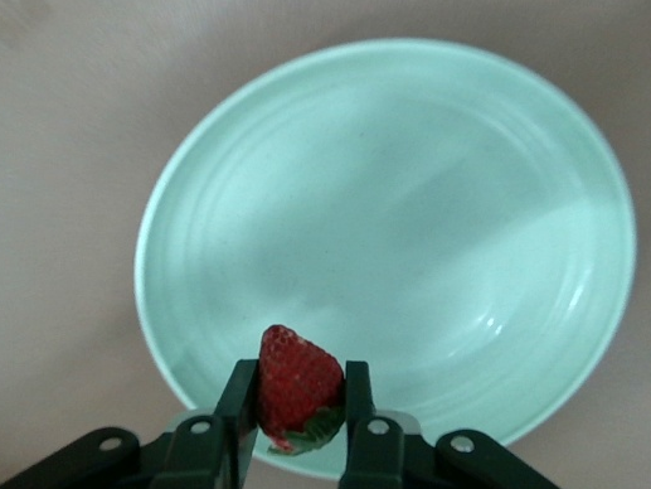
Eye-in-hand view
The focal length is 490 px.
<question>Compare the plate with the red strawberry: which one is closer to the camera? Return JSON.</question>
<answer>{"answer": "red strawberry"}</answer>
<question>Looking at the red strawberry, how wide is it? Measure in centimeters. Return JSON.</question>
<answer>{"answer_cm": 2.6}</answer>
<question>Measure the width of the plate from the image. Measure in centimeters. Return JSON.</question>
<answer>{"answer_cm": 18.8}</answer>
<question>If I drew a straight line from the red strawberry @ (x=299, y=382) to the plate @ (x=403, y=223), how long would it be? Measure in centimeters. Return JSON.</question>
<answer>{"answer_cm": 8.9}</answer>
